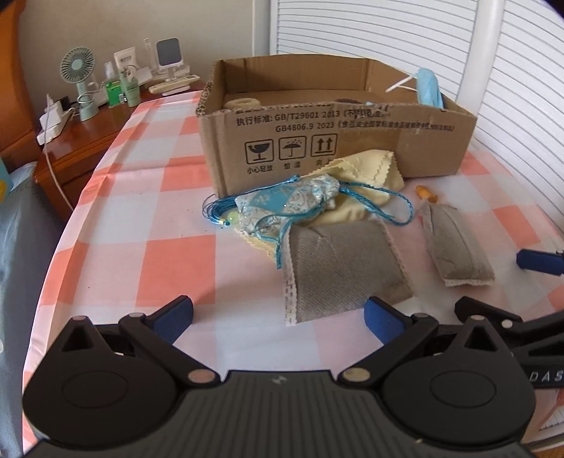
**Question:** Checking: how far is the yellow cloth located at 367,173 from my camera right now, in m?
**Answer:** Looks like 0.187 m.

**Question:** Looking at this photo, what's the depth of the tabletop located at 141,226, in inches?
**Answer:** Approximately 7.6 in.

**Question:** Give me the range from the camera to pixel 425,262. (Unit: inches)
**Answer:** Maybe 6.8 in.

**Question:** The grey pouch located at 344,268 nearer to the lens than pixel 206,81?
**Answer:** Yes.

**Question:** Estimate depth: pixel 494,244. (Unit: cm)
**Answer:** That's 18.5 cm.

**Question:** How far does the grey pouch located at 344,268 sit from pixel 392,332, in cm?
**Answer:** Approximately 5.6 cm.

